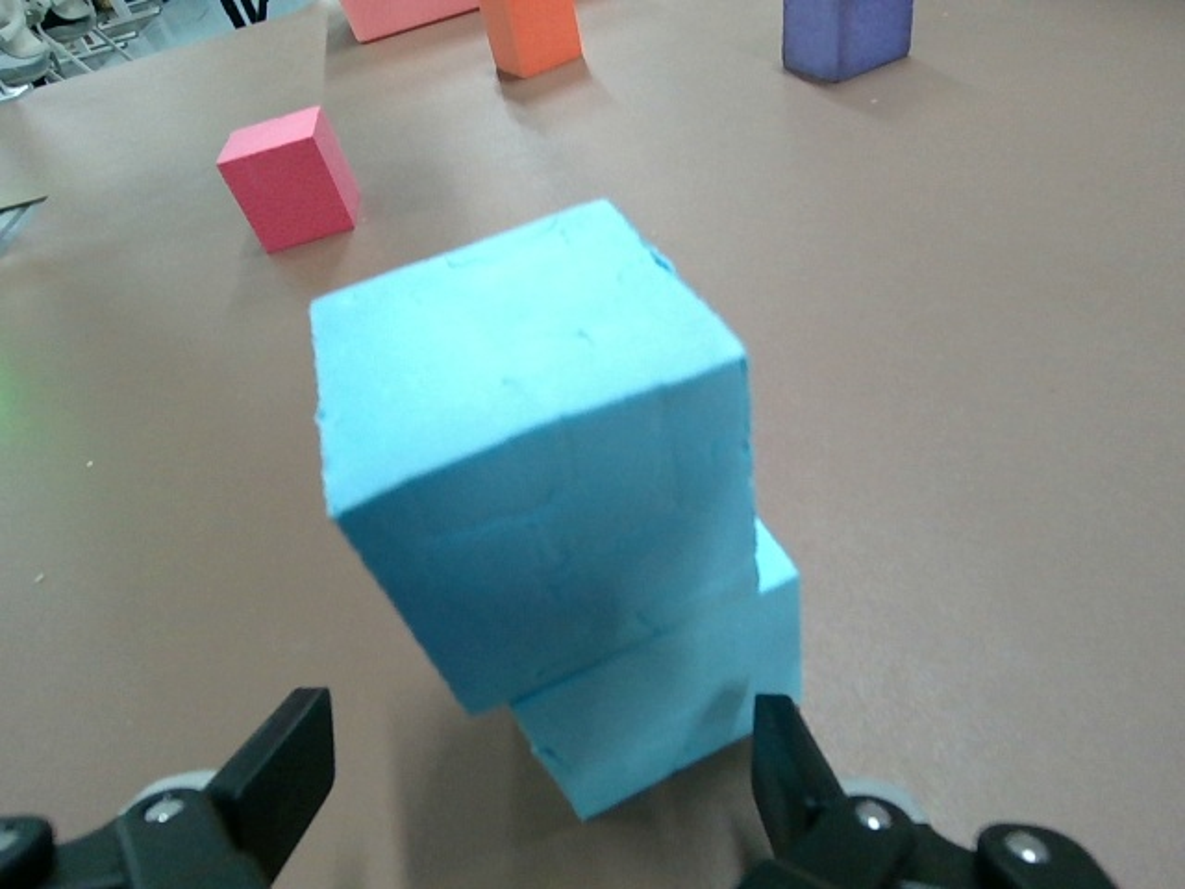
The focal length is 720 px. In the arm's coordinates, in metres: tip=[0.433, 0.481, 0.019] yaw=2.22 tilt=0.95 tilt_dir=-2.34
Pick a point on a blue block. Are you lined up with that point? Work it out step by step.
Blue block: at (834, 37)
Where the gripper would land if lowered straight down: (550, 708)
Error right in the picture ≈ 0.166 m
Error up in the picture ≈ 0.406 m
Picture right, in the arm's axes = (cos(yaw), sin(yaw)) = (cos(2.22), sin(2.22)) = (-0.605, 0.797)
Picture up, in the arm's axes = (-sin(yaw), cos(yaw)) = (-0.797, -0.605)
Move = error right · picture right + error up · picture up = 0.166 · (-0.605, 0.797) + 0.406 · (-0.797, -0.605) = (-0.424, -0.113) m
Target = tip + move = (0.433, 0.481) + (-0.424, -0.113) = (0.009, 0.368) m
Distance to move = √((-0.424)² + (-0.113)²) = 0.439 m
Lined up (within 0.02 m)? 0.439 ≥ 0.02, so no
